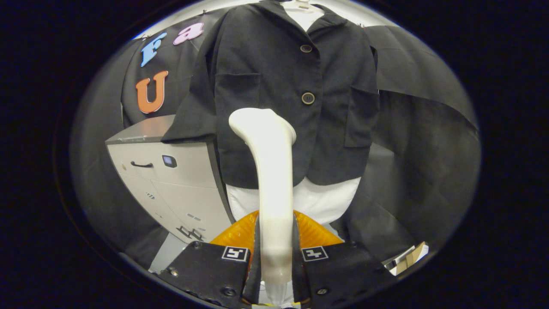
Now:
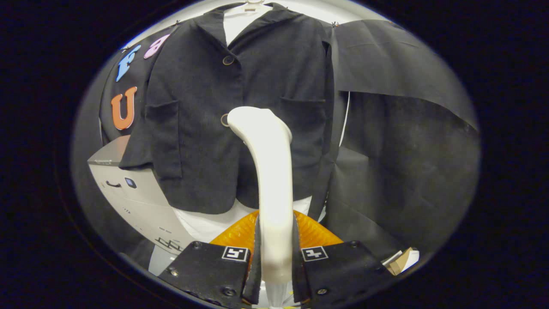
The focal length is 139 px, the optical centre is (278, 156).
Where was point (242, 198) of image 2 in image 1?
[312, 175]
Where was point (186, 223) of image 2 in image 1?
[239, 205]
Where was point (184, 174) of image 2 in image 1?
hidden
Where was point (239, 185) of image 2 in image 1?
[312, 163]
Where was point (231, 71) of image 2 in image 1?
[310, 57]
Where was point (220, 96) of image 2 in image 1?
[300, 77]
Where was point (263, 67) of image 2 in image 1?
[335, 60]
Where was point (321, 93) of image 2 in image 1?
[375, 88]
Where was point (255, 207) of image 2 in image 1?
[320, 183]
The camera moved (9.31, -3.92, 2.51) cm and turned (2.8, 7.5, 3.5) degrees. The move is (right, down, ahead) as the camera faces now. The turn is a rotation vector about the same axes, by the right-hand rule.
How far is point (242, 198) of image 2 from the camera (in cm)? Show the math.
In image 1: (312, 175)
Lens distortion: too large to triangulate
Depth ≈ 23.2 cm
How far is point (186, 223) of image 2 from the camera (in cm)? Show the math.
In image 1: (239, 205)
Lens distortion: too large to triangulate
Depth ≈ 22.1 cm
